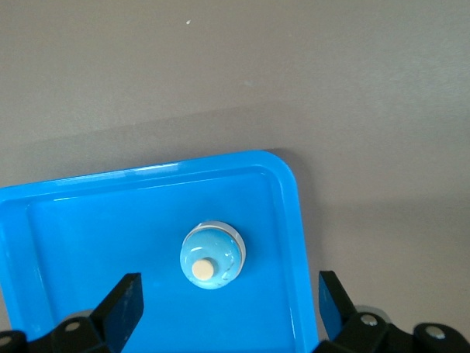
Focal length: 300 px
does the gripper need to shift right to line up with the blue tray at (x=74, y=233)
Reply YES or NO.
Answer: NO
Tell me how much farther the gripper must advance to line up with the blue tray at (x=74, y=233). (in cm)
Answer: 16.6
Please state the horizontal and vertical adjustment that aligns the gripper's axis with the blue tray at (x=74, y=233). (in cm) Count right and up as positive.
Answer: [-18.2, -3.2]
